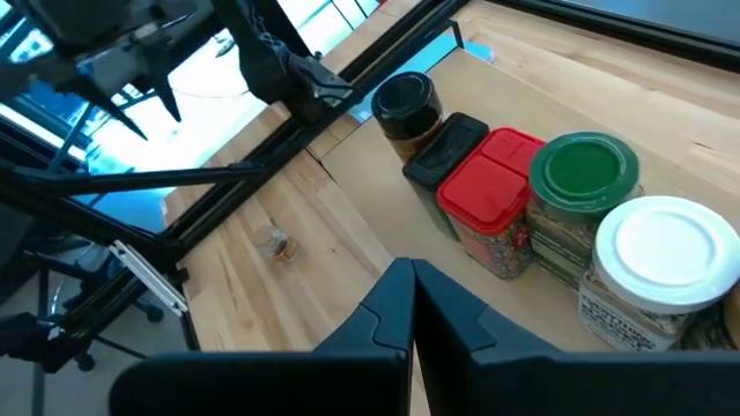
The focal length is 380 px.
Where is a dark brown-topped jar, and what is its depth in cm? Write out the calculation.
Pixel: (407, 110)
Endpoints: (388, 80), (430, 140)
Size in the image = sqrt((430 - 388)^2 + (140 - 80)^2) = 73 px
Real size: about 5.0 cm
Distance from the camera = focal length * real size / size in the image = 380 * 5.0 / 73 = 26.0 cm
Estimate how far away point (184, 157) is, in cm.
243.3
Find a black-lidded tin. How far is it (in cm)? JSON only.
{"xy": [448, 148], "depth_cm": 24.3}
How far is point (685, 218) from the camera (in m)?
0.144
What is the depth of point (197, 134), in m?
2.507
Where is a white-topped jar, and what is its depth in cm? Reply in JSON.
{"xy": [659, 247], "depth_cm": 14.3}
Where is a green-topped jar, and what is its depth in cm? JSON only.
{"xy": [581, 173], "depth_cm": 17.1}
